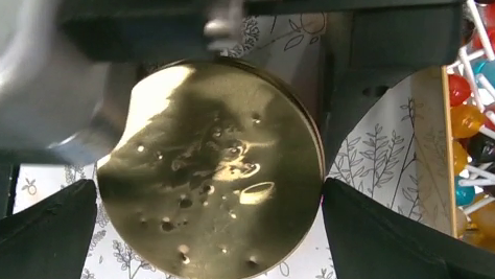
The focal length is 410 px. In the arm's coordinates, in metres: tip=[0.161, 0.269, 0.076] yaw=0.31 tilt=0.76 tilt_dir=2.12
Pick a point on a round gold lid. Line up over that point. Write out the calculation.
Round gold lid: at (210, 179)
Spot straight below the gripper: (208, 189)
Error right in the picture ≈ 0.002 m
Error up in the picture ≈ 0.006 m
Picture right, in the arm's axes = (cos(yaw), sin(yaw)) = (cos(0.31), sin(0.31)) = (0.952, 0.305)
Picture up, in the arm's axes = (-sin(yaw), cos(yaw)) = (-0.305, 0.952)
Move = error right * picture right + error up * picture up = 0.002 * (0.952, 0.305) + 0.006 * (-0.305, 0.952) = (0.000, 0.006) m
Goal = tip + move = (0.161, 0.269) + (0.000, 0.006) = (0.161, 0.275) m
Length of the move = sqrt(0.000^2 + 0.006^2) = 0.006 m
Lined up before moving (within 0.02 m)? 0.006 < 0.02, so yes
